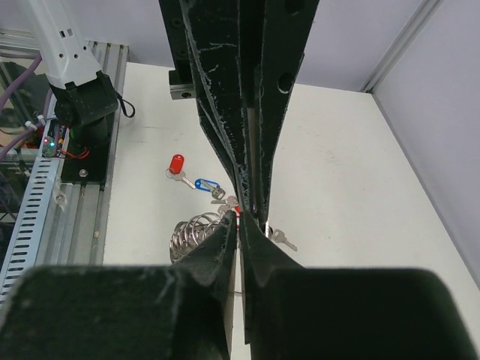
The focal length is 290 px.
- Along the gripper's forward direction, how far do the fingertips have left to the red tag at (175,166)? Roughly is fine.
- 0.29 m from the fingertips.
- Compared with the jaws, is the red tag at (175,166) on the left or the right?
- Confirmed: left.
